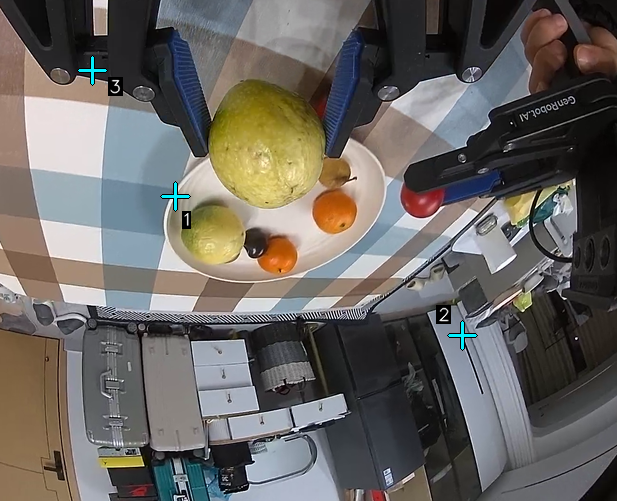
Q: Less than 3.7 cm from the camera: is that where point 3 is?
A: No.
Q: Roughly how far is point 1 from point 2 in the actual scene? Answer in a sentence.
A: Point 1 and point 2 sit about 406.2 cm from each other.
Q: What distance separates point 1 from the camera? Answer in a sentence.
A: Looking through the camera, point 1 is about 21.5 cm away.
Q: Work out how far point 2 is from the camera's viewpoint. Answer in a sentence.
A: The depth of point 2 is 341.2 cm.
